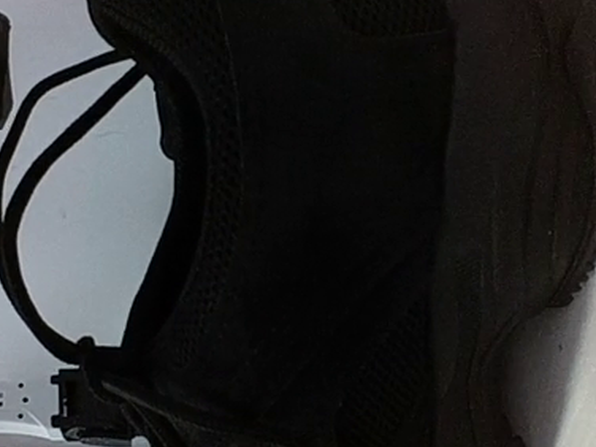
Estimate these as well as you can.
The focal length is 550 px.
> Estimate the camera's range to the spot at <389, 313>. (Unit: m)
0.101m or so.
> how far away is the spot at <349, 32> from the camera in this shot
(Unit: m)
Depth: 0.087m.
> Which one is deeper in the image, the spot at <569, 303> or the spot at <460, 110>?
The spot at <569, 303> is the more distant one.
> Does the spot at <435, 235> fall at a range of less than 0.2m from the camera?
yes
> Check: the spot at <449, 175> nearer than 0.05m to camera?
no
> how far away is the spot at <238, 236> from the camera in this shot
(Unit: m)
Roughly 0.093m from the viewpoint.
> How far is the spot at <389, 313> to the spot at <349, 32>? (Unit: m)
My estimate is 0.051m.
> Judging from the image, how far is the spot at <449, 175> from the spot at <435, 235>? (Unit: m)
About 0.011m.
